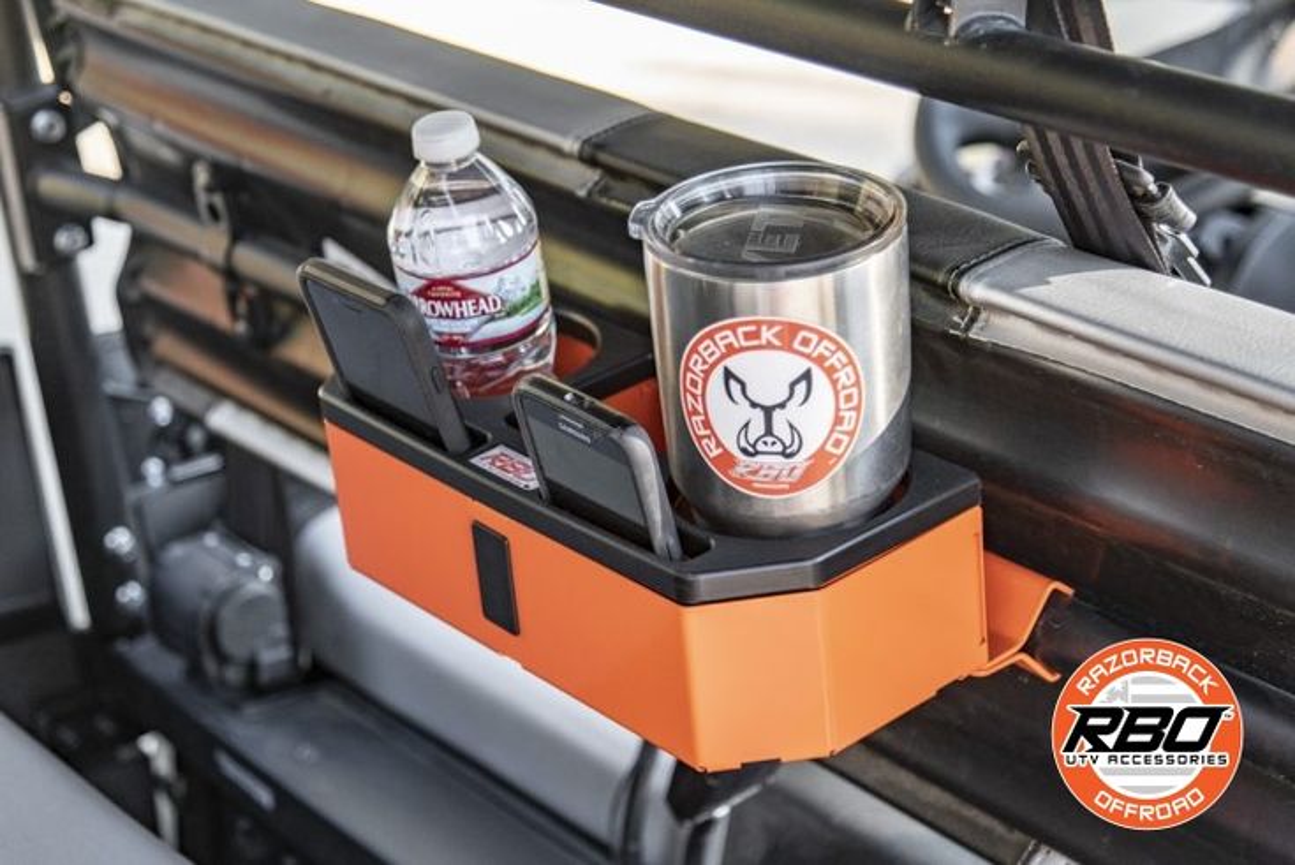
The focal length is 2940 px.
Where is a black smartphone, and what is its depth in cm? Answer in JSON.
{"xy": [383, 351], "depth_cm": 116.7}
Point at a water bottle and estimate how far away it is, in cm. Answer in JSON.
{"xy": [473, 259], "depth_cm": 120.4}
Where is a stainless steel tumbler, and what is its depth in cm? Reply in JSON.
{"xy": [781, 342], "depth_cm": 104.3}
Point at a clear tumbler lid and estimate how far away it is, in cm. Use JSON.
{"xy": [770, 219], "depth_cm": 109.9}
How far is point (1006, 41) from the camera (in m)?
1.061
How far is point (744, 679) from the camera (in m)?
1.087
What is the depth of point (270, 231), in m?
1.524
